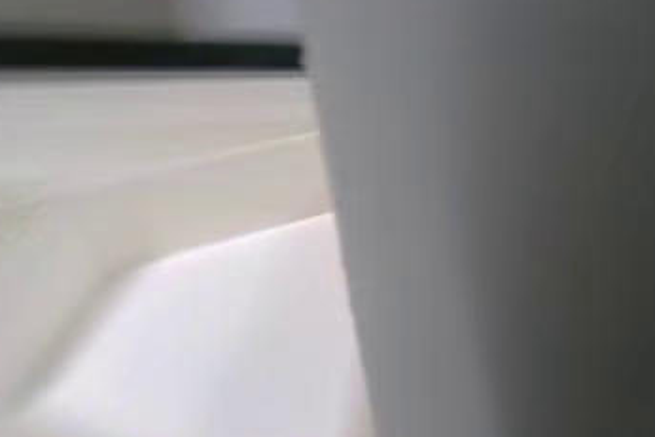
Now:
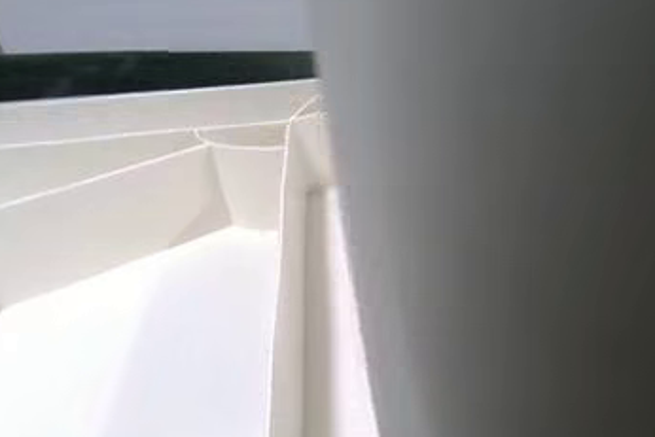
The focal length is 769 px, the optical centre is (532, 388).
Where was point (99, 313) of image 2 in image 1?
[235, 272]
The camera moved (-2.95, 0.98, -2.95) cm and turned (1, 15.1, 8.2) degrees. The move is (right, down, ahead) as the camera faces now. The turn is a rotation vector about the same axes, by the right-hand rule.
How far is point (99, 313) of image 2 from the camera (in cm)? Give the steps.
Match in image 1: (235, 272)
Lens distortion: small
Without the rotation = (235, 272) rotated by (-1, -15.1, -8.2) degrees = (-45, 335)
Disparity in x = -45 - 99 = -144 px
Pixels from centre = -45 - 532 = -577 px
Depth = (focal length * move right - pixels from centre * move ahead) / disparity = (769 * (-2.95) - (-577) * (-2.95)) / (-144) = (-2268.55 - 1702.15) / (-144) = -3970.7 / (-144) = 27.6 cm
